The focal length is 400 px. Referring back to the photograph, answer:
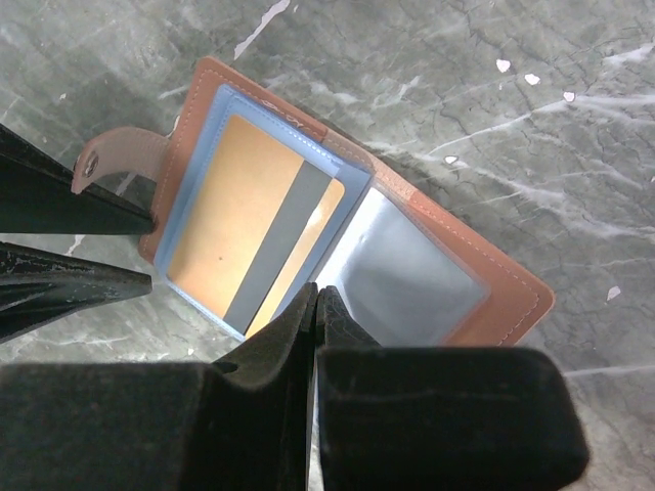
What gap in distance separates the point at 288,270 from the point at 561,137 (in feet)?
0.37

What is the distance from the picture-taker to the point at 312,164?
0.505 ft

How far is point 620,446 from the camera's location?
169 millimetres

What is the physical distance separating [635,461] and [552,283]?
0.09m

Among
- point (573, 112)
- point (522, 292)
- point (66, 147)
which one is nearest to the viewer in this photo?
point (573, 112)

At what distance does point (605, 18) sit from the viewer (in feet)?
0.41

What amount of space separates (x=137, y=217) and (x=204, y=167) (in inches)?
1.64

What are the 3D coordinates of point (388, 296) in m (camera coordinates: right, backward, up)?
(0.021, -0.163, -0.022)

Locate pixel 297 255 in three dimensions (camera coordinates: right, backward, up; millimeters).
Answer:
(-16, -165, -5)

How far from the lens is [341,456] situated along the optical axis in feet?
0.11

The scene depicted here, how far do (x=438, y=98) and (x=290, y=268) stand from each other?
8.7 cm

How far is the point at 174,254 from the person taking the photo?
0.617ft

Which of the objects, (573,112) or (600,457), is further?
(600,457)

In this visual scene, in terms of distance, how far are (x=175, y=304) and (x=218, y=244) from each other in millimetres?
56

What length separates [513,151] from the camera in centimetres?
14.3

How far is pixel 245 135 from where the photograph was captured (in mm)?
160

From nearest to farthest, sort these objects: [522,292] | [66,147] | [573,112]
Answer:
[573,112]
[522,292]
[66,147]

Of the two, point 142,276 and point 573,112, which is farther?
point 142,276

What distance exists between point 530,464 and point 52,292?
6.58 inches

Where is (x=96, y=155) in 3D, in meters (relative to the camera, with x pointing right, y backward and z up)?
(-0.088, -0.147, 0.032)

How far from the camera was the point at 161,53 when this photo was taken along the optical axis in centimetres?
16.7

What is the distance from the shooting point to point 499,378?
35 millimetres

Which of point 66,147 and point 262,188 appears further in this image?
point 66,147
